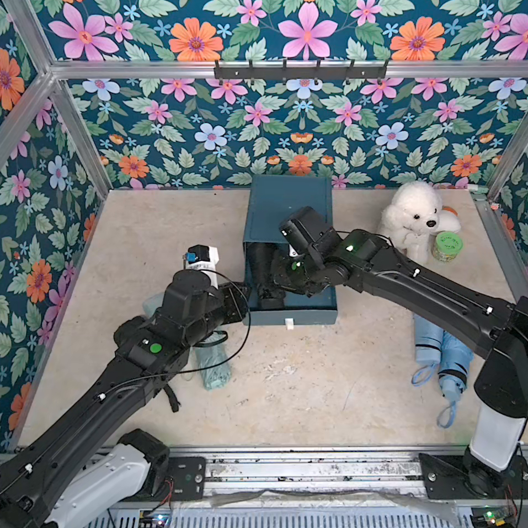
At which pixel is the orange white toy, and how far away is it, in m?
(449, 221), 1.093 m
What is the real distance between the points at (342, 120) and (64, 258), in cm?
82.2
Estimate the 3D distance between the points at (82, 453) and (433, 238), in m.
0.896
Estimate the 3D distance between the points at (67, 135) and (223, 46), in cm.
48.6
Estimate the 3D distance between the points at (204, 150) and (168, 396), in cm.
64.9
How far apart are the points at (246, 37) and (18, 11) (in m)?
0.469
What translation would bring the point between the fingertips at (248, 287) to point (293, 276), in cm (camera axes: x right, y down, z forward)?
8.4, -3.3, -8.7
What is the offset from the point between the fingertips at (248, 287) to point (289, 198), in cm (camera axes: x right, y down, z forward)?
8.3, -18.1, 10.7
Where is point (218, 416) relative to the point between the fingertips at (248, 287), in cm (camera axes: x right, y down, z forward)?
-6.5, 26.9, 3.7
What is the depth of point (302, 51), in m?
0.931
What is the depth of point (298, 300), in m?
0.831
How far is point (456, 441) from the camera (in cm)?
80.0
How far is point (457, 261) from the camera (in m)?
1.057
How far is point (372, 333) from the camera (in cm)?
93.7
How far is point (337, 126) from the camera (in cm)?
109.8
